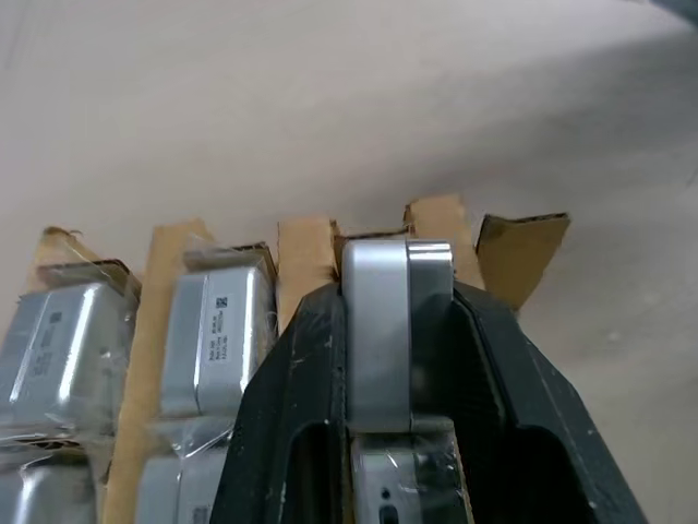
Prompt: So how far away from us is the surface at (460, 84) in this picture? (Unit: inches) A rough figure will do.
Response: 9in.

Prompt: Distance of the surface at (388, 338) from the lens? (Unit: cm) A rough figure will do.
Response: 8cm.

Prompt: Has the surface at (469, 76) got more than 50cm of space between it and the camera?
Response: No.

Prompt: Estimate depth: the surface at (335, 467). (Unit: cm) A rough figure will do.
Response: 6cm.

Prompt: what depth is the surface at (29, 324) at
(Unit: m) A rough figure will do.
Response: 0.12m.

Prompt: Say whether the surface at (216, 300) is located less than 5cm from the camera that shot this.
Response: No.

